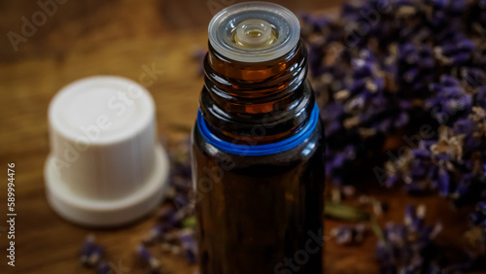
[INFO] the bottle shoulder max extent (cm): 2
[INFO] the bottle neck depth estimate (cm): 20
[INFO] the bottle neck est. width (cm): 2
